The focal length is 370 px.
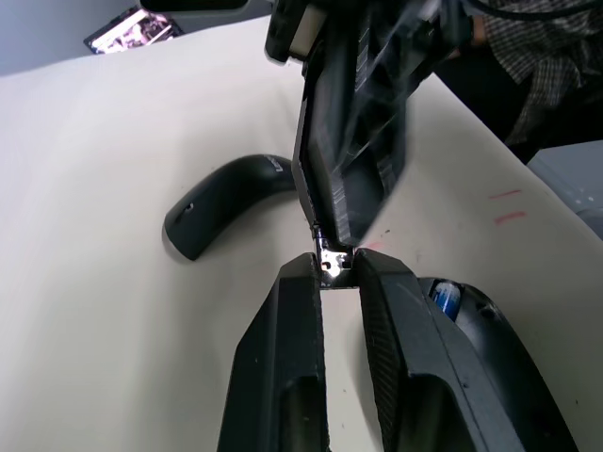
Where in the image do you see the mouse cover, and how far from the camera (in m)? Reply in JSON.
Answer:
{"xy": [226, 202], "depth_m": 0.264}

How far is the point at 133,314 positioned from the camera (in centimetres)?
23.6

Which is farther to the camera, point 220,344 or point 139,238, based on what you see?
point 139,238

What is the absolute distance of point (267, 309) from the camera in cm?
7.4

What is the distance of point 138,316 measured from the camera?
0.769ft

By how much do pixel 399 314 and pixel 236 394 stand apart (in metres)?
0.032

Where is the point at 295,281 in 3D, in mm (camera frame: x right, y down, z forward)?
(-1, 12, 81)

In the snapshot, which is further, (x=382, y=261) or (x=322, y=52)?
(x=322, y=52)

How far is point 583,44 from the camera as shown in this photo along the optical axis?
704 mm

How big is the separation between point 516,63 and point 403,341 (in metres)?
0.842

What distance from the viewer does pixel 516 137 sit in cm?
81.9

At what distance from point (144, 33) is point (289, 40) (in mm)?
973

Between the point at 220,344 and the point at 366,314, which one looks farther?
the point at 220,344

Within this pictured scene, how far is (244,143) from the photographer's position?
1.124 feet

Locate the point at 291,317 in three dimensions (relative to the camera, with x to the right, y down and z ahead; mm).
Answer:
(-2, 17, 70)

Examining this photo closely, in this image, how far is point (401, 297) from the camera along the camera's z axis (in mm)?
73

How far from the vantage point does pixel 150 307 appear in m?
0.238

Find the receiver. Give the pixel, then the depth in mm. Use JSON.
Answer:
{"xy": [331, 262], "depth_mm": 97}

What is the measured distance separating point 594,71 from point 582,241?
0.744 m
